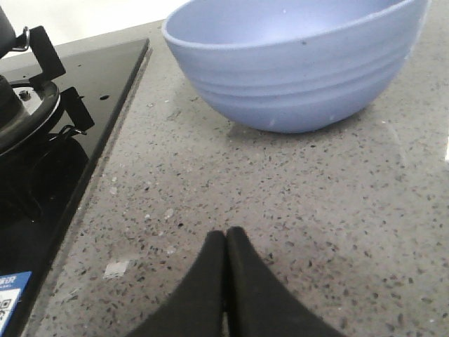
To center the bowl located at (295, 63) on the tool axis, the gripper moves 2.9 centimeters right and 5.8 centimeters up.
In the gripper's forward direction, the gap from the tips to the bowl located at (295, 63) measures 5.3 centimeters.
